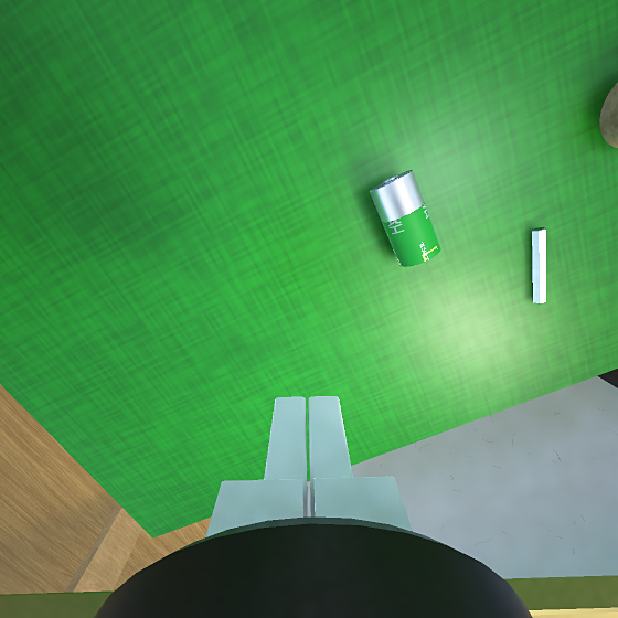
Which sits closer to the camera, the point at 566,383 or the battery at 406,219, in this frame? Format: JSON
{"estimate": "battery at 406,219"}
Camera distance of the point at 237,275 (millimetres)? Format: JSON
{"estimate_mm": 206}
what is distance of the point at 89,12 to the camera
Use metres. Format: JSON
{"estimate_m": 0.156}
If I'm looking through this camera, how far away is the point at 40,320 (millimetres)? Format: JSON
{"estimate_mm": 215}
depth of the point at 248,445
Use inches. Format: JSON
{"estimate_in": 10.2}
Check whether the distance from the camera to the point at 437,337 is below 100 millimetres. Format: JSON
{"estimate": false}
